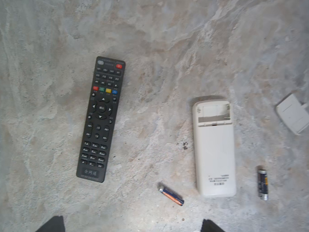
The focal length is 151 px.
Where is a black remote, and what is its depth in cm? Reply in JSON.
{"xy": [101, 119], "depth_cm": 23.1}
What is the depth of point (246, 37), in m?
0.23
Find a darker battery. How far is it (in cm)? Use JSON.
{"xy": [262, 185], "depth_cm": 22.8}
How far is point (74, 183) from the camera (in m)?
0.26
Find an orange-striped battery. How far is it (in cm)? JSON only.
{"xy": [171, 195], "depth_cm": 23.5}
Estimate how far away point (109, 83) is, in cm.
22.6
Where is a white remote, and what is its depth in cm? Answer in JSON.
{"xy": [214, 154], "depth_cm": 22.2}
